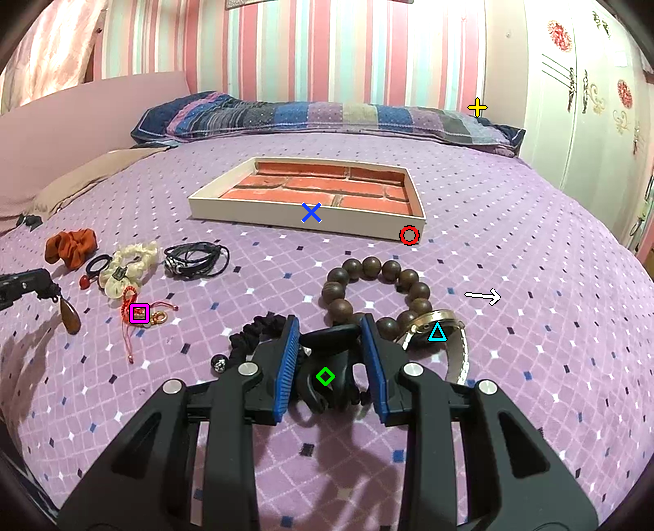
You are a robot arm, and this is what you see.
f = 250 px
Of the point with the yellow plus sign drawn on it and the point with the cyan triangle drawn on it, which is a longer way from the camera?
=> The point with the yellow plus sign drawn on it
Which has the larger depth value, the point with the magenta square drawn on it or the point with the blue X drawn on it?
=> The point with the blue X drawn on it
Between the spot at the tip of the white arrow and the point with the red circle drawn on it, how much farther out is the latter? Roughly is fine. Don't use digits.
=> Eight centimetres
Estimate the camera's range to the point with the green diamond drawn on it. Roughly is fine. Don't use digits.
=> Eleven centimetres
